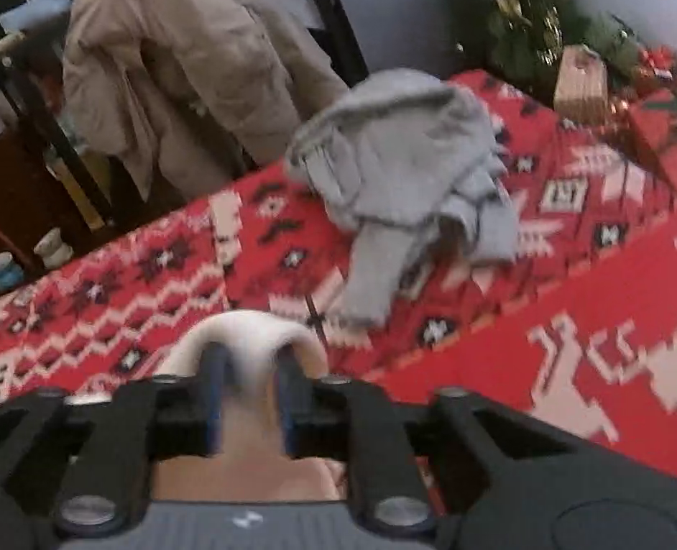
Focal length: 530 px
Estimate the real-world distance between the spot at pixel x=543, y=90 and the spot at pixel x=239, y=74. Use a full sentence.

The Euclidean distance from the spot at pixel x=543, y=90 to the spot at pixel x=239, y=74 measures 82.6 centimeters.

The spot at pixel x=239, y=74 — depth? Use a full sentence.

The distance from the camera to the spot at pixel x=239, y=74 is 95.5 centimeters.

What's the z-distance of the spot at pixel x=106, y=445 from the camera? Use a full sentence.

The range from the camera to the spot at pixel x=106, y=445 is 6.9 centimeters.

